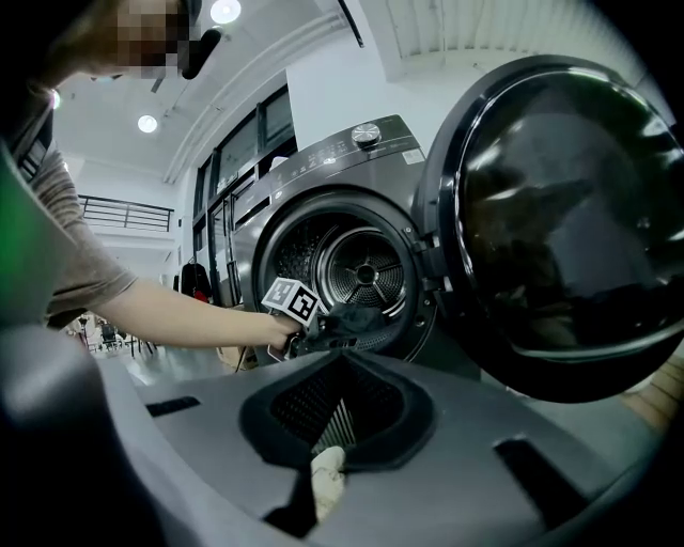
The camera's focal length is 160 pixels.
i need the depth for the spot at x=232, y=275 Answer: 236.8 centimeters
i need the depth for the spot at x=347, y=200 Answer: 33.4 centimeters
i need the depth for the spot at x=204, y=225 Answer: 306.4 centimeters
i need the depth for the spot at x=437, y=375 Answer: 6.4 centimeters
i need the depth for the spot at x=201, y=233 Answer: 311.6 centimeters
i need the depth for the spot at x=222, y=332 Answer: 23.4 centimeters
